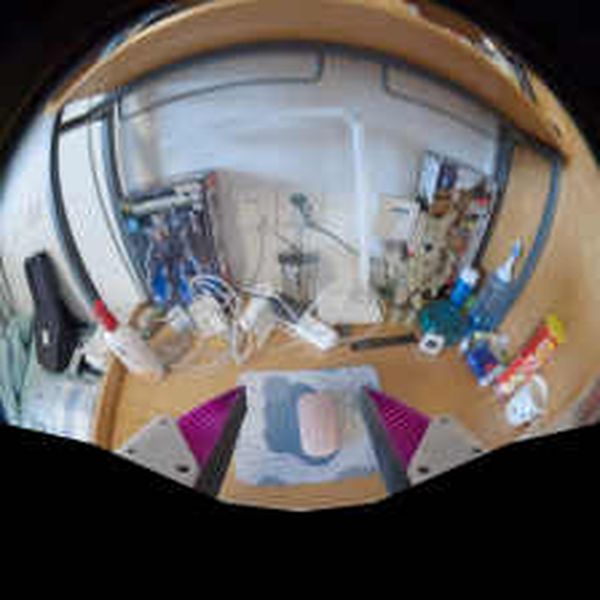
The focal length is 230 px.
the point at column 408, row 188 distance from lens = 43cm
the point at column 295, row 261 distance from lens = 46cm
the point at column 344, row 424 distance from lens = 35cm
the point at column 250, row 220 distance from lens = 46cm
the point at column 336, row 287 distance from lens = 56cm
the point at column 135, row 440 distance from lens = 7cm
the point at column 483, row 379 observed depth = 37cm
the point at column 135, row 440 → the point at column 295, row 261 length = 42cm
